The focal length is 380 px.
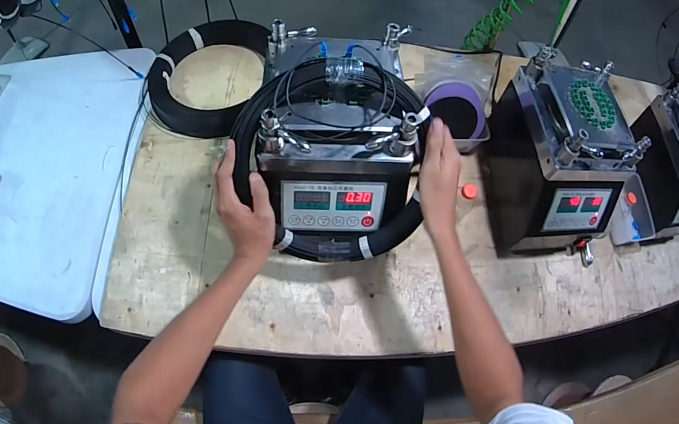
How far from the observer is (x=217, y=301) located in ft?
1.49

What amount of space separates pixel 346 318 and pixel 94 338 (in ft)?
4.38

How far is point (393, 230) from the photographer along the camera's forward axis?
0.56 metres

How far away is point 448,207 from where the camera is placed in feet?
1.59

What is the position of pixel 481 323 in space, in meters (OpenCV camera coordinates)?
(0.183, 0.144, 0.445)

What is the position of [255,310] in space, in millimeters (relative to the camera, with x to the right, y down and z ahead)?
(-140, 174, 633)

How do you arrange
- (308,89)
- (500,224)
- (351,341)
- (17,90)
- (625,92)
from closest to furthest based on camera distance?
(308,89) < (351,341) < (500,224) < (17,90) < (625,92)

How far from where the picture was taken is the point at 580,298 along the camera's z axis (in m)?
0.68

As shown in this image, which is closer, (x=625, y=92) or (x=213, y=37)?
(x=213, y=37)

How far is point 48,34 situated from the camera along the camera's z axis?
1894 mm

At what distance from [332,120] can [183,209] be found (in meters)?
0.38

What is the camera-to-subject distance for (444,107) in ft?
2.36

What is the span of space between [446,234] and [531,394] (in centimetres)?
128.2

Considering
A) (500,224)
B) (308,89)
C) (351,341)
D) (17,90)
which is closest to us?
(308,89)

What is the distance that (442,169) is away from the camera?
1.570 ft

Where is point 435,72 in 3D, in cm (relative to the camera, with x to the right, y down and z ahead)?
(20.0, -27.3, 71.3)

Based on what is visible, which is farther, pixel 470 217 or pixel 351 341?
pixel 470 217

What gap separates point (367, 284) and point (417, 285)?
0.09m

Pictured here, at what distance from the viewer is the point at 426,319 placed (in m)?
0.65

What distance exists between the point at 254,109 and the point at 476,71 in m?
0.49

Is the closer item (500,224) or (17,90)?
(500,224)

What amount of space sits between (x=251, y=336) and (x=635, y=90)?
1.38 meters

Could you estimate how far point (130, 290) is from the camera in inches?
24.06
